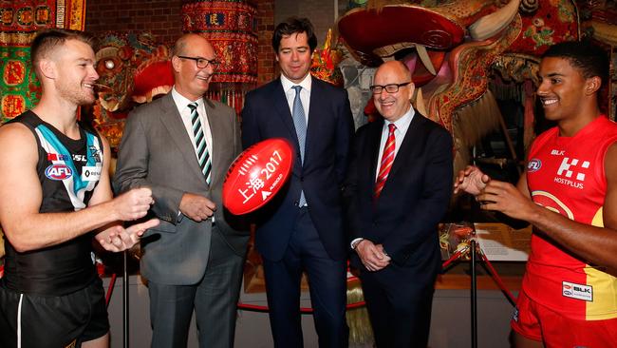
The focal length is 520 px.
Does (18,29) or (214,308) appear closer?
(214,308)

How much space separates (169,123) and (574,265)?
1681mm

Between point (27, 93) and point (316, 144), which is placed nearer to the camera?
point (316, 144)

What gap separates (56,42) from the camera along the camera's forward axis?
1796 mm

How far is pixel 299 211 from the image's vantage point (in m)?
2.34

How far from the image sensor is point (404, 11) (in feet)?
10.4

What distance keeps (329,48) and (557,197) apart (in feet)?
7.20

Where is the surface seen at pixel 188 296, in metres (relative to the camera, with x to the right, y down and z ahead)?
(-0.53, 0.53, 2.26)

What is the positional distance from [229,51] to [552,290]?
221cm

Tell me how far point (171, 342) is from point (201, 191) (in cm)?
66

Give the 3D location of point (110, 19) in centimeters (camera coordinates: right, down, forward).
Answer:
(-272, -212, 708)

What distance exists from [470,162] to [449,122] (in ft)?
1.33

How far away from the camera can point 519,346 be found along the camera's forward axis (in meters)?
1.98

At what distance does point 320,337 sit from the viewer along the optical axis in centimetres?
238

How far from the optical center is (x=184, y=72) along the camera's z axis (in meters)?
2.31

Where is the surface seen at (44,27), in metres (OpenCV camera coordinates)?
(-1.62, -0.90, 3.16)

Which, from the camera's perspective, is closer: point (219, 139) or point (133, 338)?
point (219, 139)

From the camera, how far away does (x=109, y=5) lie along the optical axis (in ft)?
23.3

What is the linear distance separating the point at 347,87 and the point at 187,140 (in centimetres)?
183

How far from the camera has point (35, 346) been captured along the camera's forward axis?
5.65ft

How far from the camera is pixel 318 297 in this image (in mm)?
2350
